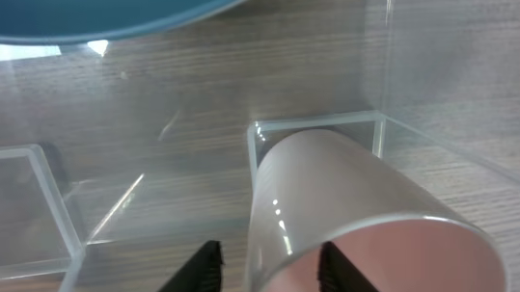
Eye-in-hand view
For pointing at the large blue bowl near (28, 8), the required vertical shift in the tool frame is up.
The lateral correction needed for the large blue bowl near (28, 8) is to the left.
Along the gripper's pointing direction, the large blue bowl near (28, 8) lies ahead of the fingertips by 0.5 in.
